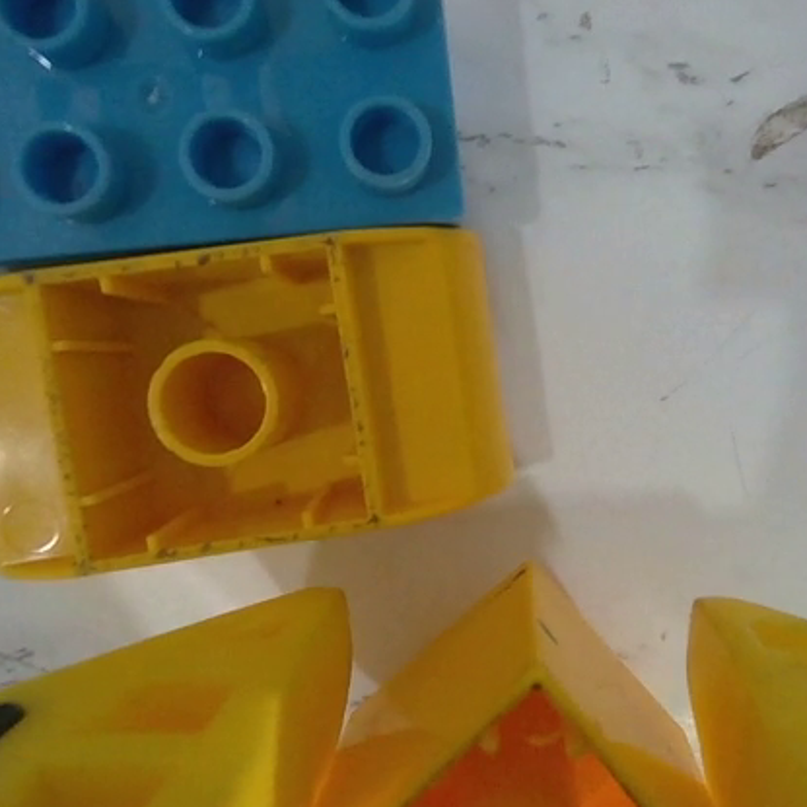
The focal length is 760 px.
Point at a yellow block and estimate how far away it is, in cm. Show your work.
Position in the image: (181, 405)
Edge pixels: (209, 250), (251, 546)
Apparent span = sqrt((251 - 209)^2 + (546 - 250)^2) = 299 px
True span: about 3.1 cm
Depth = focal length * true span / apparent span = 760 * 3.1 / 299 = 7.9 cm
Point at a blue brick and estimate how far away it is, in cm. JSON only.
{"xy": [100, 104], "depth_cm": 7.6}
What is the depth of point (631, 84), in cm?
10.4
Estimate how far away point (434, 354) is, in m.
0.09
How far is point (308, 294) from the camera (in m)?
0.09
